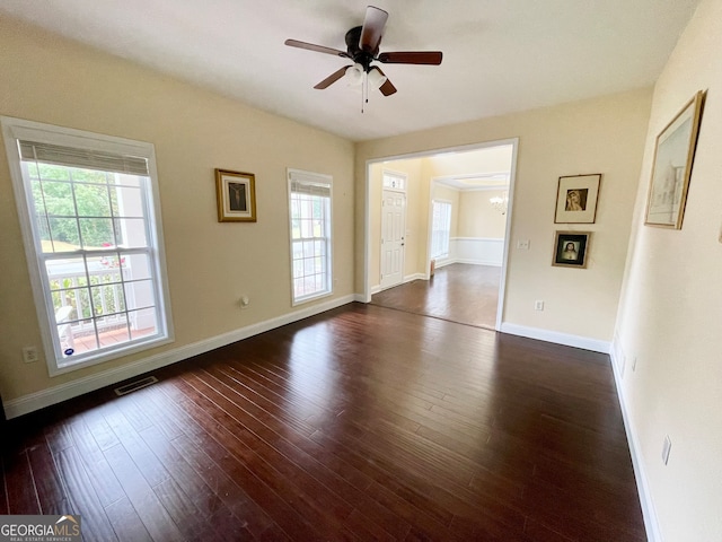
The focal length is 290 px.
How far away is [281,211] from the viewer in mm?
3857

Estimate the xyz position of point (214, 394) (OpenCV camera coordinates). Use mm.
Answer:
(-1215, 1027, 2443)

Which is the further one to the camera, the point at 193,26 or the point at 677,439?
the point at 193,26

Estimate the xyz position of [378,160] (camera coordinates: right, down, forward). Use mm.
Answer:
(281, -1766, 4719)

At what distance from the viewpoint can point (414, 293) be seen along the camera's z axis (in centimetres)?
583

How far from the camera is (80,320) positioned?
2.44 meters

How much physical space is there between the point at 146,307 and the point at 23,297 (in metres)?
0.82

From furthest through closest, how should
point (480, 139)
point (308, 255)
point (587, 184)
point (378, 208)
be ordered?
point (378, 208) > point (308, 255) > point (480, 139) > point (587, 184)

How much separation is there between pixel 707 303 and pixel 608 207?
2429 mm

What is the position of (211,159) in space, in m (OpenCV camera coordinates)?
(-1.56, -1.16, 3.07)

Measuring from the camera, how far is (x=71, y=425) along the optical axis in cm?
207

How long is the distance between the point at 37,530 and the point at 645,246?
4.11 meters

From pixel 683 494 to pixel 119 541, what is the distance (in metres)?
2.36

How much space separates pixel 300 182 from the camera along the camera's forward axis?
4070mm

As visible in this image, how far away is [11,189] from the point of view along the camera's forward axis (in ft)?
6.57

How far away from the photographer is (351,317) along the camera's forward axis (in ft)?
14.5

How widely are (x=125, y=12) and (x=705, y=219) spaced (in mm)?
3341

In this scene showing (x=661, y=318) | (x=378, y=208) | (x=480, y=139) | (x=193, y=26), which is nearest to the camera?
(x=661, y=318)

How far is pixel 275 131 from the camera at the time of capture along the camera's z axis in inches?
144

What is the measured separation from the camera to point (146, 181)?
2656 millimetres

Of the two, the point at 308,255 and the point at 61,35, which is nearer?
the point at 61,35

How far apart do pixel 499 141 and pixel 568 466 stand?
130 inches

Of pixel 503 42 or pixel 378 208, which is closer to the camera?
pixel 503 42
